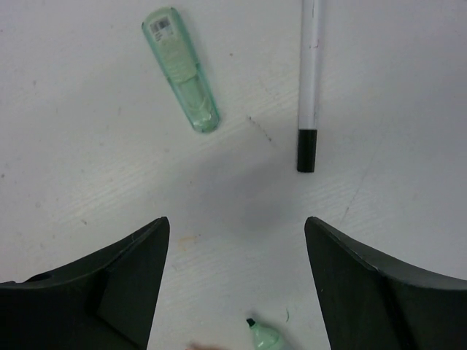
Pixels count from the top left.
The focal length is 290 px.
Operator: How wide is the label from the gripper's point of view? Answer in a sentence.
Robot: Width-wise, the label comes in at 14 mm.
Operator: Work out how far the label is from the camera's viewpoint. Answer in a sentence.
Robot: Along the camera's viewing axis, the label is 190 mm out.
